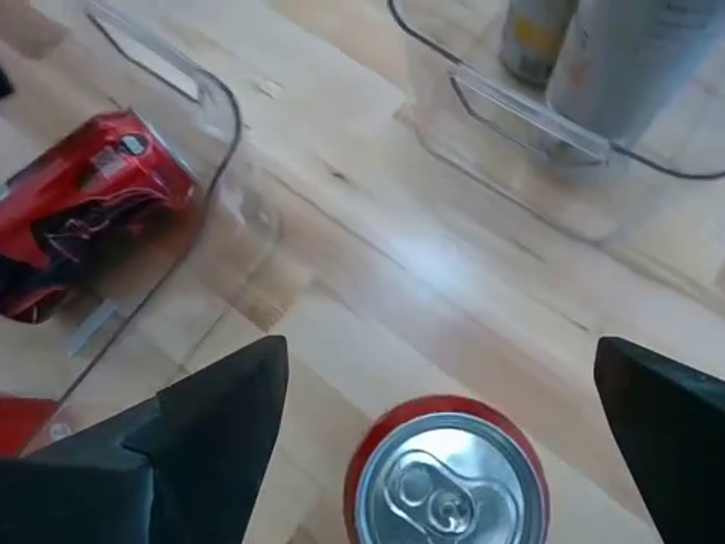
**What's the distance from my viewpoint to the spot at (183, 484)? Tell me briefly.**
It's 6.7 cm away.

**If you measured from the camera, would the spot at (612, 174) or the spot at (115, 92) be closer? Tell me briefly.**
Pretty sure it's the spot at (612, 174).

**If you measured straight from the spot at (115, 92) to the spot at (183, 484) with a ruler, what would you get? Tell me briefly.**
roughly 35.4 cm

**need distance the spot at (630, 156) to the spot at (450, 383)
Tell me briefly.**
About 16.6 cm apart.

